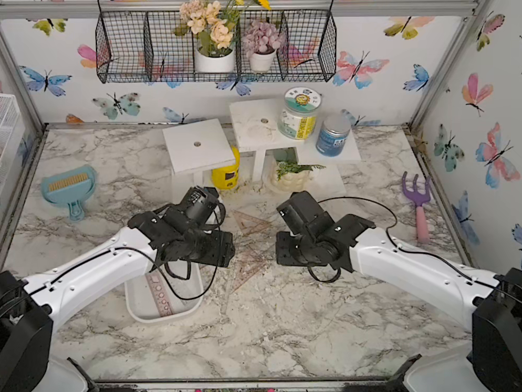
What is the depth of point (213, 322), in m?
0.86
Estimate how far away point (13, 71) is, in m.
1.08
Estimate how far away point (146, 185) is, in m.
1.10
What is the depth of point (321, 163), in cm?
95.0
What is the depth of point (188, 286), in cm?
91.3
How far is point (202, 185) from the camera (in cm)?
107.1
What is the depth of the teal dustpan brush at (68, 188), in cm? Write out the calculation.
Edges: (42, 195), (95, 181)
Actual size ≈ 14.5 cm
Size in pixels = sqrt((95 - 42)^2 + (195 - 181)^2) = 55 px
Focal length ≈ 400 px
Distance = focal length * actual size / size in pixels = 400 * 14.5 / 55 = 105.5 cm
